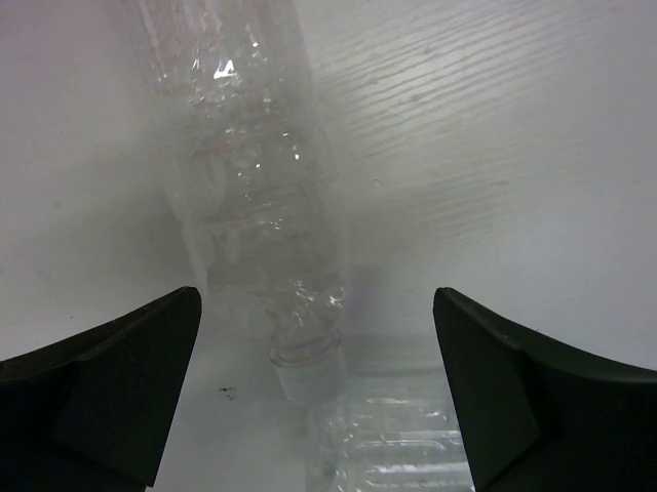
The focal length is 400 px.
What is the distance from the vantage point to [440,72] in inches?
6.84

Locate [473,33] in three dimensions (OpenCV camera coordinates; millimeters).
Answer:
(61, -93, 169)

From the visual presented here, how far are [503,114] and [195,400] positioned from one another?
215 mm

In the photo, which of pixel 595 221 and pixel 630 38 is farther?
pixel 595 221

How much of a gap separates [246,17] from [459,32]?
90 mm

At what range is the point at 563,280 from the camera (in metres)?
0.205

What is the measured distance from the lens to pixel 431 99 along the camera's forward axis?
0.177 metres

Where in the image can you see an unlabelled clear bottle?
(252, 205)

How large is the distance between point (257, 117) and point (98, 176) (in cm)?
7.9

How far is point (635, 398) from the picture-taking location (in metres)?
0.050

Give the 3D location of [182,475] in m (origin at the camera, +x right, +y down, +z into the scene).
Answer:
(-0.090, 0.134, 0.239)

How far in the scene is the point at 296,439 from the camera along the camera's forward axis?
0.232 m

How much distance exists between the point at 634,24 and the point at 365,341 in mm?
188

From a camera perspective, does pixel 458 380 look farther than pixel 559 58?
No

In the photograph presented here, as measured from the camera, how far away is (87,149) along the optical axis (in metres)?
0.180

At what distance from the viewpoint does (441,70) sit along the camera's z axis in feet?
0.569

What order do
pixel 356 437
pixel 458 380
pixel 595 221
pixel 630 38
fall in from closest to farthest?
pixel 458 380, pixel 630 38, pixel 595 221, pixel 356 437

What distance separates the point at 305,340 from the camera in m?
0.207
